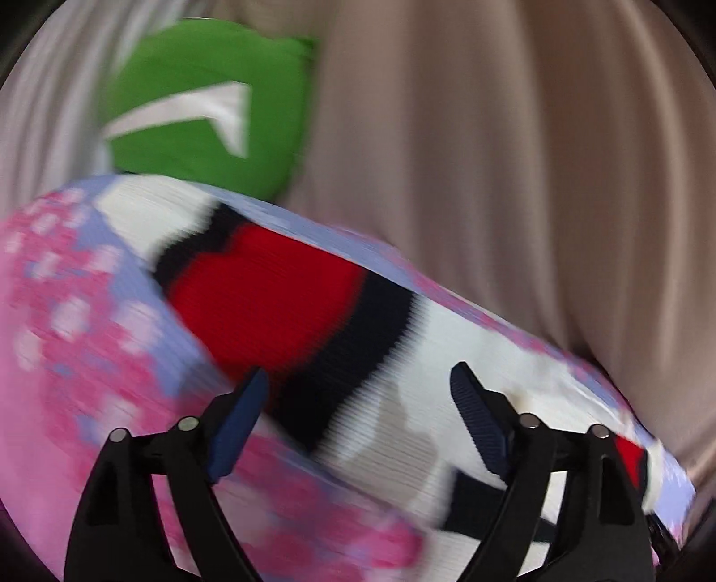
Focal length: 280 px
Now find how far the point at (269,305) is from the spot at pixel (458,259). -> roughly 22.0 centimetres
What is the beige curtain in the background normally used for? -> It is used to cover a window or opening and block light or views.
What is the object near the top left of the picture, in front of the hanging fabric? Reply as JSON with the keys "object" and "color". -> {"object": "roundish item with a white angular mark", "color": "green"}
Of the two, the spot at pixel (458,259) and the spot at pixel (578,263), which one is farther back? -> the spot at pixel (458,259)
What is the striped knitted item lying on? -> A pink and blue floral fabric
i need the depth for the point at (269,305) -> roughly 17.6 centimetres
